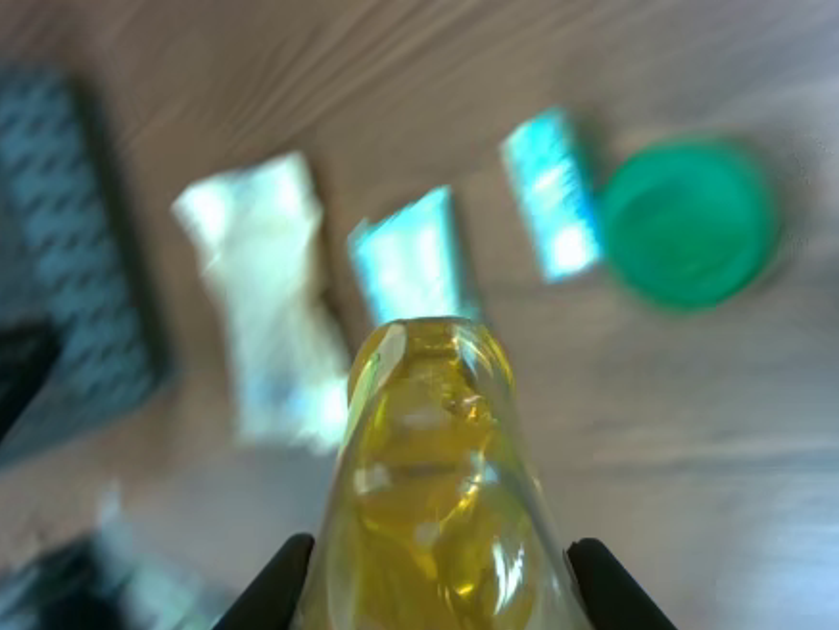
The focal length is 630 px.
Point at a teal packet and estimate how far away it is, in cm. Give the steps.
Location: (544, 169)
Opposite edges: (530, 122), (580, 271)
Size in pixels = √((580 − 530)² + (271 − 122)²) = 157 px
Actual size ≈ 7.5 cm
Distance from the camera = focal length × actual size / size in pixels = 630 × 7.5 / 157 = 30.1 cm
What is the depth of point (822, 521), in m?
0.31
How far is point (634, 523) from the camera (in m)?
0.38
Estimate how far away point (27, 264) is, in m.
0.57
